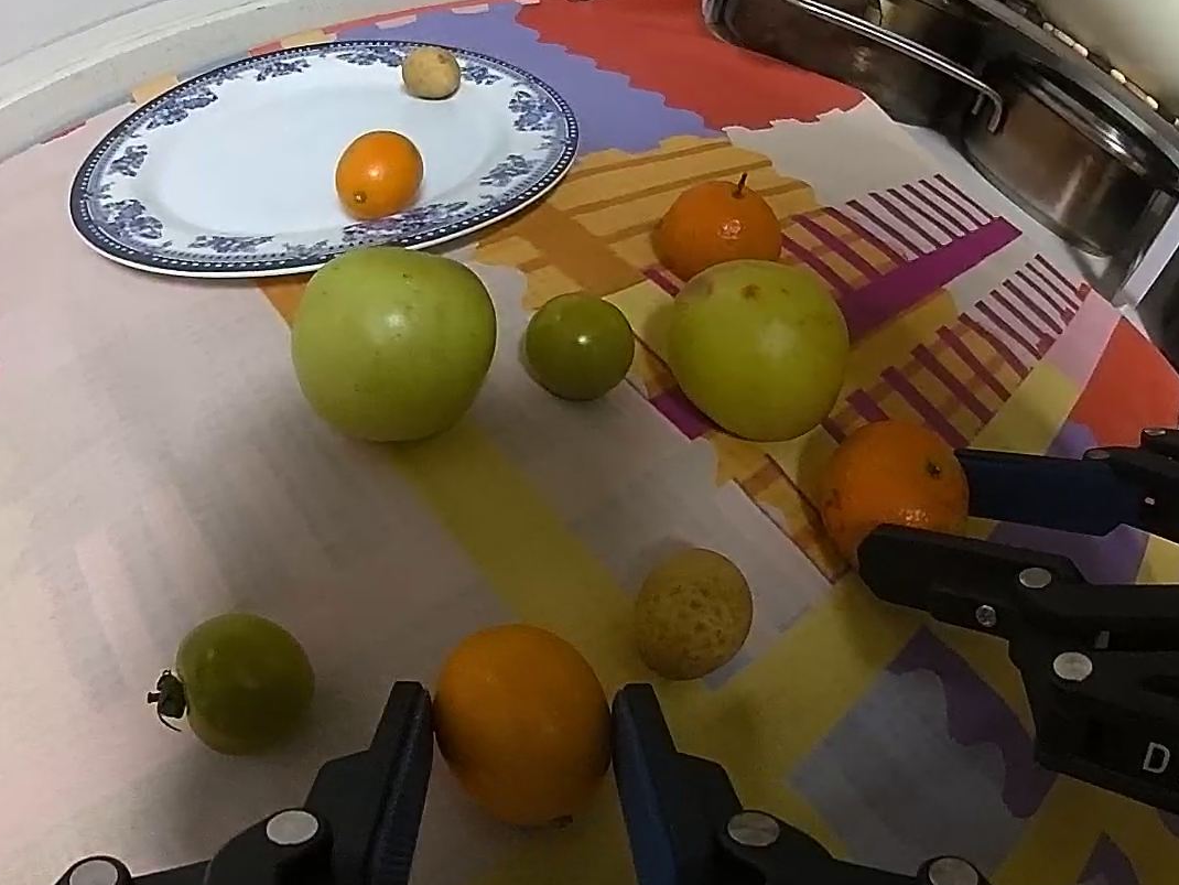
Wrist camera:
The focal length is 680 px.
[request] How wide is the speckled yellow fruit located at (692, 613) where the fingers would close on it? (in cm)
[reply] 2.6 cm.
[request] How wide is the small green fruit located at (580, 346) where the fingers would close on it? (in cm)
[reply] 3.0 cm.
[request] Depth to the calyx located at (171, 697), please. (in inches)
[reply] 4.5 in.
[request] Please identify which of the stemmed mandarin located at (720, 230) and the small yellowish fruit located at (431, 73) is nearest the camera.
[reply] The stemmed mandarin.
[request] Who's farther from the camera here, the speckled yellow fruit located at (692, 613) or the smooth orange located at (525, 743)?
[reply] The speckled yellow fruit.
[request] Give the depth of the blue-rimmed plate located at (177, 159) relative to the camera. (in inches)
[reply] 9.5 in.
